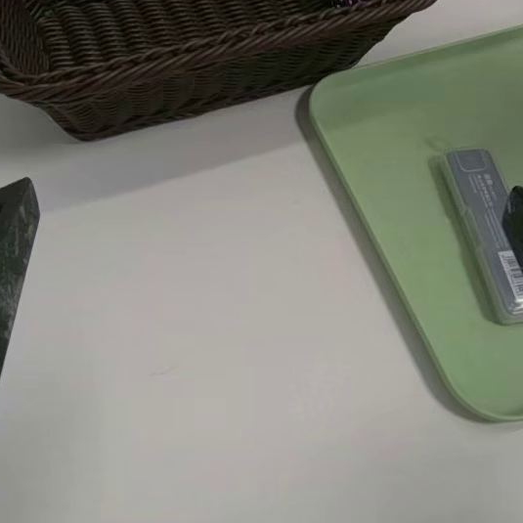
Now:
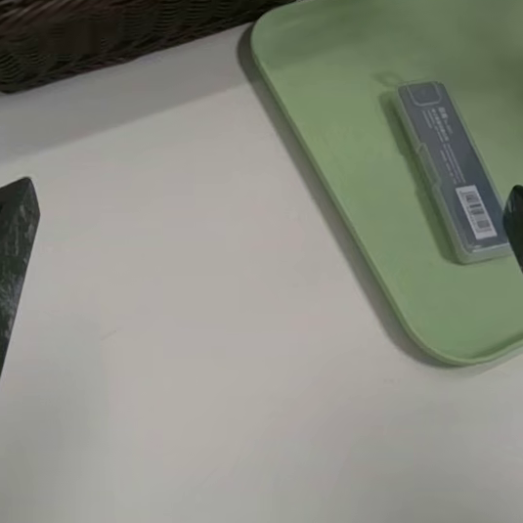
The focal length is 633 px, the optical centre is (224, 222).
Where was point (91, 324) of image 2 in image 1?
[151, 359]
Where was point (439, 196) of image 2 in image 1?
[482, 259]
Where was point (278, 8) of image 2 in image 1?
[335, 74]
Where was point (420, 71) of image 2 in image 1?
[468, 139]
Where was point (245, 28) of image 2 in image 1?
[304, 91]
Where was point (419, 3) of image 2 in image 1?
[469, 74]
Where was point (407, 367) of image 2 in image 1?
[445, 419]
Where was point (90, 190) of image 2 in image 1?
[155, 234]
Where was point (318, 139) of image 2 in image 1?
[368, 198]
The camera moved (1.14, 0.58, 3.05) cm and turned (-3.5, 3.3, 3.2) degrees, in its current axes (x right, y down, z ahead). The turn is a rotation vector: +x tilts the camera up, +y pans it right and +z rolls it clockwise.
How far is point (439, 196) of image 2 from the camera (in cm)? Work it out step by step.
In image 1: (482, 259)
Lens distortion: small
Corrected for the turn = (482, 259) rotated by (3.5, -3.3, -3.2) degrees = (441, 207)
Parallax in y = 207 - 196 = 11 px
Pixels from centre = 207 - 222 = -15 px
Depth = (focal length · move down - pixels from centre · move ahead) / parallax = (633 · 0.58 - (-15) · 3.05) / 11 = (367.14 - (-45.75)) / 11 = 412.89 / 11 = 37.5 cm
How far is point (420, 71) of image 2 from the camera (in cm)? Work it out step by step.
In image 1: (468, 139)
Lens distortion: small
Corrected for the turn = (468, 139) rotated by (3.5, -3.3, -3.2) degrees = (423, 89)
Parallax in y = 89 - 71 = 18 px
Pixels from centre = 89 - 222 = -133 px
Depth = (focal length · move down - pixels from centre · move ahead) / parallax = (633 · 0.58 - (-133) · 3.05) / 18 = (367.14 - (-405.65)) / 18 = 772.79 / 18 = 42.9 cm
